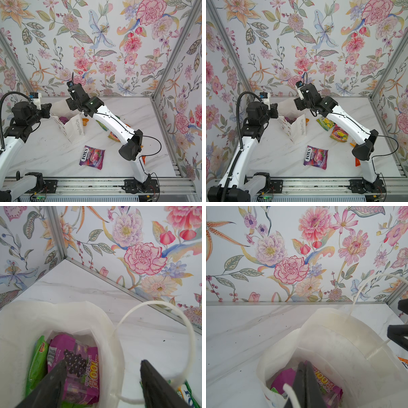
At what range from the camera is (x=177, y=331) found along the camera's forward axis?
0.458 m

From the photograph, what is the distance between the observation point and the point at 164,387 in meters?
0.067

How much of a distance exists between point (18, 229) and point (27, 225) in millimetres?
37

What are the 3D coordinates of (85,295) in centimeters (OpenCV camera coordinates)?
(-7.1, -5.3, 53.1)

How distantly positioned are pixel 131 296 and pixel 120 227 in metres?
0.275

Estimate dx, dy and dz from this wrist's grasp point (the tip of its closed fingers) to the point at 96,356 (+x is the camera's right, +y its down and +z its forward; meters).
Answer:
(-0.014, 0.088, 0.242)

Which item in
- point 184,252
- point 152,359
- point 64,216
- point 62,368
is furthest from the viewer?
point 64,216

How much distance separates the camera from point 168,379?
1.244ft

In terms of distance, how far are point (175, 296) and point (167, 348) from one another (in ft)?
0.643

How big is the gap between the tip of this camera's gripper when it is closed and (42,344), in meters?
0.228

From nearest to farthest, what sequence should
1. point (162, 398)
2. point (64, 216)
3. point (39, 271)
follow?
1. point (162, 398)
2. point (64, 216)
3. point (39, 271)

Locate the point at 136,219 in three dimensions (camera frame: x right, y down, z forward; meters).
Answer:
(0.114, -0.259, 0.350)

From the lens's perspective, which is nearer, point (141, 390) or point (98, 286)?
point (141, 390)

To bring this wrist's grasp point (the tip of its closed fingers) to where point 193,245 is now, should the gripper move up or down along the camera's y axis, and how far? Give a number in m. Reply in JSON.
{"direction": "up", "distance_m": 0.213}

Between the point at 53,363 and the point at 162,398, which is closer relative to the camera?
the point at 162,398

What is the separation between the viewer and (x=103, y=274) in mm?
597

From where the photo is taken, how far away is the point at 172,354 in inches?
16.37

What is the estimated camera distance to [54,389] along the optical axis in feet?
0.253

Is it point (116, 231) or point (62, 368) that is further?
point (116, 231)

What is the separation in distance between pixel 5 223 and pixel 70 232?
0.243m

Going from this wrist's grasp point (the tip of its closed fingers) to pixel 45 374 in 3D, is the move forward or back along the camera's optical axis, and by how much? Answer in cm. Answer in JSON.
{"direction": "forward", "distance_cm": 17.3}

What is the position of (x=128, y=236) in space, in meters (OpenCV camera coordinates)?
(0.099, -0.239, 0.399)

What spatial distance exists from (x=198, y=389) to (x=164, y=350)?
135 millimetres

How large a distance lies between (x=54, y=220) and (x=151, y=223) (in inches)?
16.64

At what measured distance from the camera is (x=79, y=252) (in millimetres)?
586

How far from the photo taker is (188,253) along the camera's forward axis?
33.7 centimetres

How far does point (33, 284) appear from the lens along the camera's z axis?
0.546m
